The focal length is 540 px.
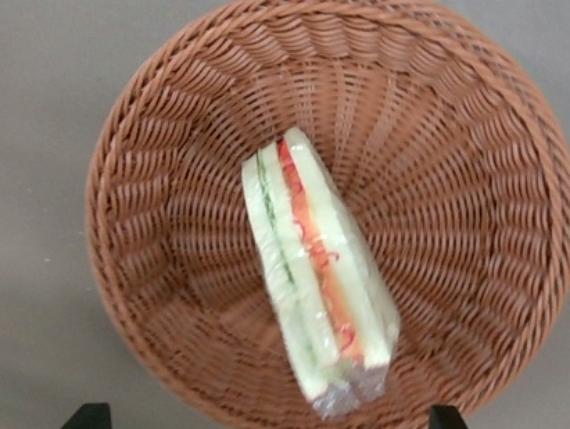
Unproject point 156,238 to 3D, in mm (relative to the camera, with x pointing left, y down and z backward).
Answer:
(86, 16, -367)

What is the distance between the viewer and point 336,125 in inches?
13.13

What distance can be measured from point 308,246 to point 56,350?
0.831ft

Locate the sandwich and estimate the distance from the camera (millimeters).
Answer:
(314, 267), 282 millimeters

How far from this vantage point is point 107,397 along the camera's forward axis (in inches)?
17.09

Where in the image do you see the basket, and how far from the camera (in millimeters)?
[146,165], 340 millimeters

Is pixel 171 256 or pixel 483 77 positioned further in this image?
pixel 171 256

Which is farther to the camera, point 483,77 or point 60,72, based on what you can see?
point 60,72

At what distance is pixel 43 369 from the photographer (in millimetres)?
433

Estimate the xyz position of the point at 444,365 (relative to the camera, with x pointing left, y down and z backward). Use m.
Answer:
(-0.109, 0.103, -0.356)

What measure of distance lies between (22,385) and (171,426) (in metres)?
0.124

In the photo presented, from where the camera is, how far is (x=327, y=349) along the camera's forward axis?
261mm

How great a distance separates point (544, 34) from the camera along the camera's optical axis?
1.060 feet

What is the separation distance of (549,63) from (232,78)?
0.643ft

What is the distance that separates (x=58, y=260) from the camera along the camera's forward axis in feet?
1.324

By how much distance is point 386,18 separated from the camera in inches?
10.83

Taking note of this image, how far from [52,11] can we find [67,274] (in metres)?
0.181

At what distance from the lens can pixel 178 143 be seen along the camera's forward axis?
354mm

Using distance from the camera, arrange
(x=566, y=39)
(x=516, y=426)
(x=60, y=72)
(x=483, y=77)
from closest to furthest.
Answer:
(x=483, y=77) → (x=566, y=39) → (x=60, y=72) → (x=516, y=426)
